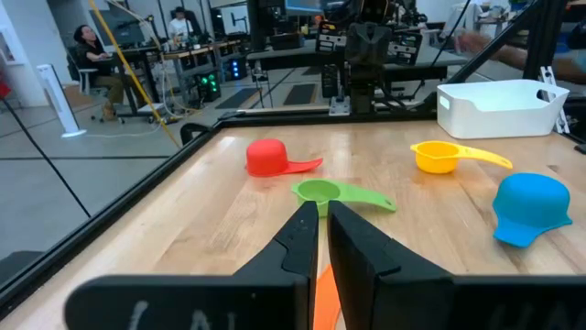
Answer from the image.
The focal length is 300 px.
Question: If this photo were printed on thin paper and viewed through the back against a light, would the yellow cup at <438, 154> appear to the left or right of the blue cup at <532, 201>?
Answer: right

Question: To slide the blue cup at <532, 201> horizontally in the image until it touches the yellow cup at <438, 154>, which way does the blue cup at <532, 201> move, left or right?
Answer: left

